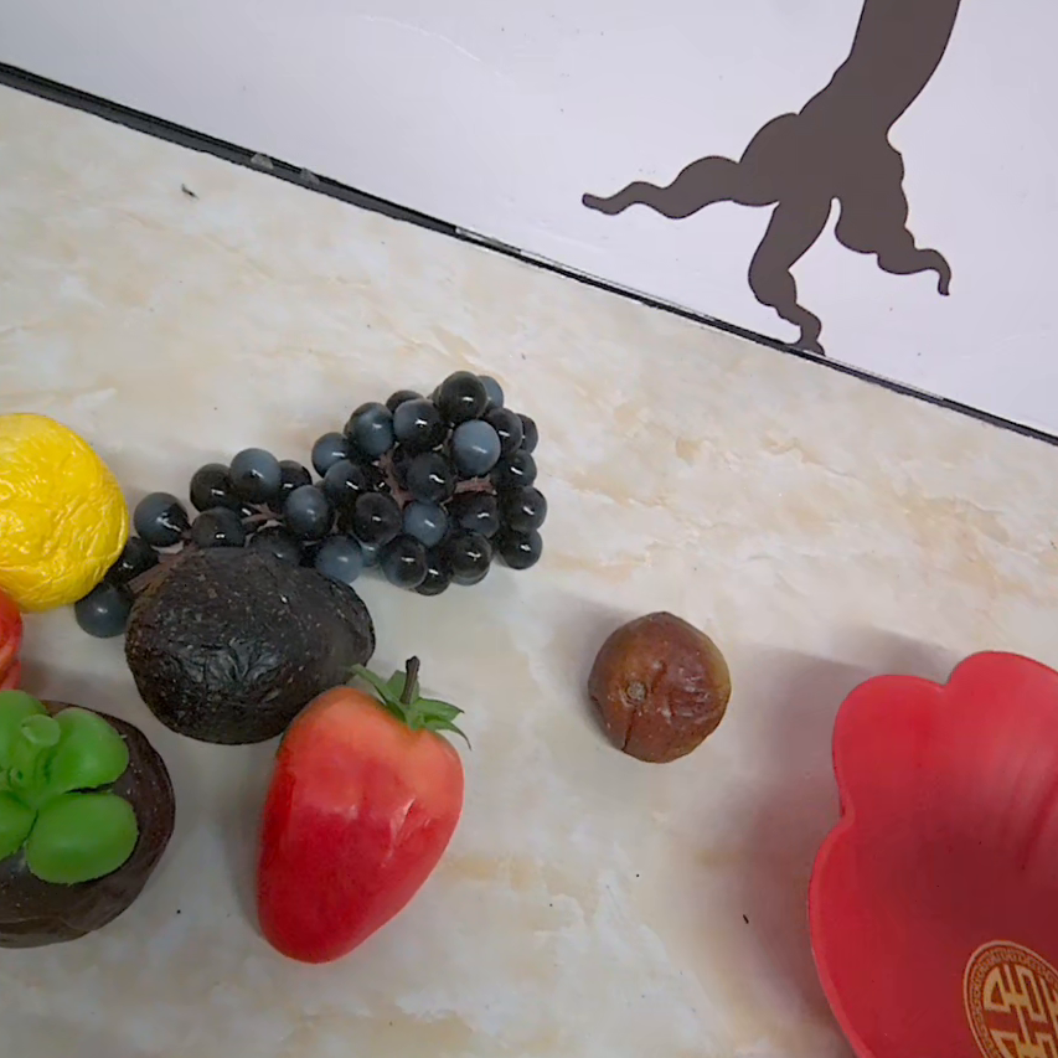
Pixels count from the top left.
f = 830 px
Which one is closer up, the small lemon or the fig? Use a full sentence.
Weighing the small lemon against the fig for camera distance, the nearer is the small lemon.
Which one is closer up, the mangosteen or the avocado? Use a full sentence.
Weighing the mangosteen against the avocado for camera distance, the nearer is the mangosteen.
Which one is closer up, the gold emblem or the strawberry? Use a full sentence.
Weighing the gold emblem against the strawberry for camera distance, the nearer is the strawberry.
